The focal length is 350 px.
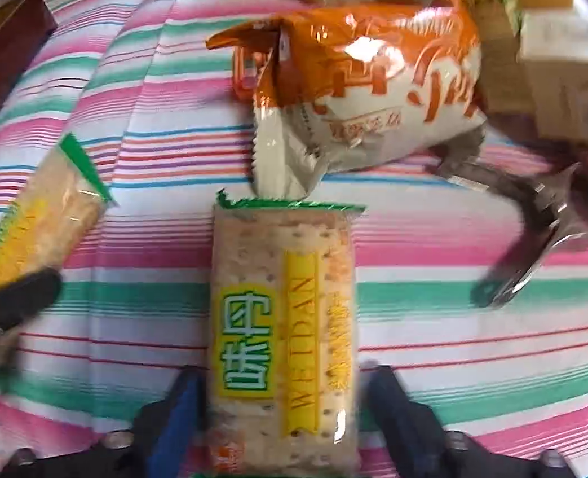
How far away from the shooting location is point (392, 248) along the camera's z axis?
0.163m

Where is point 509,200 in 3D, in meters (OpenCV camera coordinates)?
(0.121, -0.025, 0.169)

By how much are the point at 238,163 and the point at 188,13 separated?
6.60 inches

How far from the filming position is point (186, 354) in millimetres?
150

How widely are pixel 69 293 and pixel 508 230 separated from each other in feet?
0.800

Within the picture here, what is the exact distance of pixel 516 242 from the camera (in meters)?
0.161

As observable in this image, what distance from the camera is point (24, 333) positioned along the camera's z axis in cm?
15.4

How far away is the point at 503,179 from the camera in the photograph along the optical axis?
16.7cm

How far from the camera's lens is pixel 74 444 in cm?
13.3

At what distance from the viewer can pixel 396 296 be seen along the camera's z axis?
0.510ft

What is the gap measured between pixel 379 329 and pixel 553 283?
0.357 feet

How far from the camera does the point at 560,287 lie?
0.502 ft

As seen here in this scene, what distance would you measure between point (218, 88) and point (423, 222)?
0.148 meters

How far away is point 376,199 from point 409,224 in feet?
0.068

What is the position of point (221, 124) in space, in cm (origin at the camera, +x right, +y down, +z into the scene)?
(-4.2, -6.8, 19.4)

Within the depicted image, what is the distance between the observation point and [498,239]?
0.162 meters

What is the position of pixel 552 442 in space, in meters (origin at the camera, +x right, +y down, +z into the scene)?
(0.143, 0.104, 0.124)

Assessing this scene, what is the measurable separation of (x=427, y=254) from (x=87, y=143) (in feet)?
0.733
